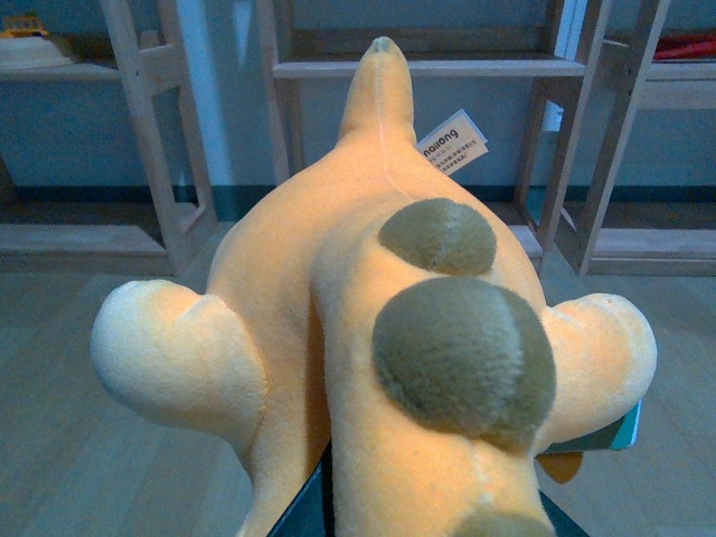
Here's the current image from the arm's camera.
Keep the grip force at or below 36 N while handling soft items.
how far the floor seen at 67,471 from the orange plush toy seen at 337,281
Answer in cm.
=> 82.2
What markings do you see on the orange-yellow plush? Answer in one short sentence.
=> It has rounded grey-green spots.
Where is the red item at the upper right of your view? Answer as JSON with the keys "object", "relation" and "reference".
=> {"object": "red item", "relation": "on", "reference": "wooden shelf"}
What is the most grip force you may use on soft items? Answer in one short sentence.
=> The grip force may be at most 36 N.
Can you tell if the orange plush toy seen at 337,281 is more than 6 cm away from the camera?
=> Yep.
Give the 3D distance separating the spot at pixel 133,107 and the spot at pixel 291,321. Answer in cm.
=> 105.7
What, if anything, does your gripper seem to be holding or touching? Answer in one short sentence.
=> It seems to be holding the soft plush toy right in front of the camera, though the toy mostly hides the gripper.
